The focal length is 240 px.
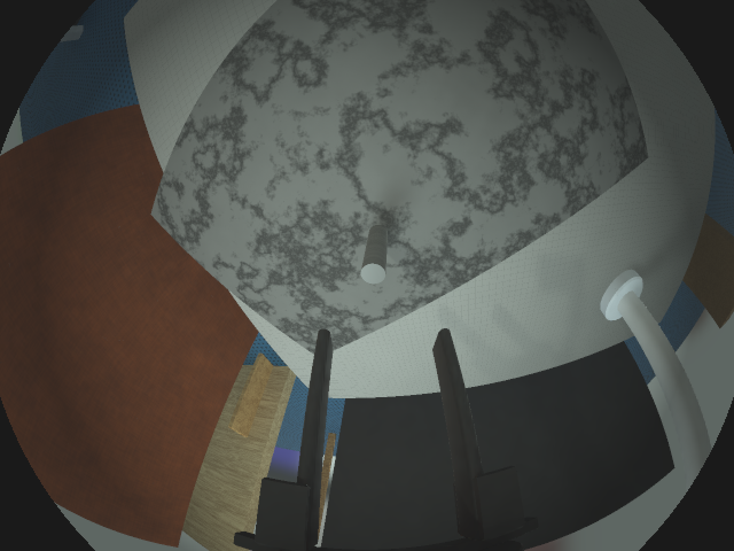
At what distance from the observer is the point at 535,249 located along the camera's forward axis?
215 millimetres

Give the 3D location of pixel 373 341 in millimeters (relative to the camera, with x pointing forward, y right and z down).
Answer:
(324, 9, 91)

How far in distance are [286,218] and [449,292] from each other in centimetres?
19.1

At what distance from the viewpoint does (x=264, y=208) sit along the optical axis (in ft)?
0.720

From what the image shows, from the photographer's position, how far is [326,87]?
0.150m

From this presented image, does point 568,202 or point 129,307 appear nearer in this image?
point 568,202

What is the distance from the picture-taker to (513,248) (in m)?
0.218

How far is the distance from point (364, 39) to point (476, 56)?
0.089 metres

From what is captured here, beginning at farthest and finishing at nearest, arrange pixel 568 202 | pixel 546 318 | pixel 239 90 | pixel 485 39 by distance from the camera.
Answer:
pixel 546 318 → pixel 568 202 → pixel 239 90 → pixel 485 39

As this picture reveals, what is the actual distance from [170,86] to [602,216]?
0.497 meters

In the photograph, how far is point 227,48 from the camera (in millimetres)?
121

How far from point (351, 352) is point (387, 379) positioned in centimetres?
9.3

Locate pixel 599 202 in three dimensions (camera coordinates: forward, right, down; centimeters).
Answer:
(16.7, 25.5, -8.0)

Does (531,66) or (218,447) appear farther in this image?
(218,447)

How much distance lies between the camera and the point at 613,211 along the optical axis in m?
0.168

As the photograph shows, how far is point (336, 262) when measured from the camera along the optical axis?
250 millimetres

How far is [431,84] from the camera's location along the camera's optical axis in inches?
5.54
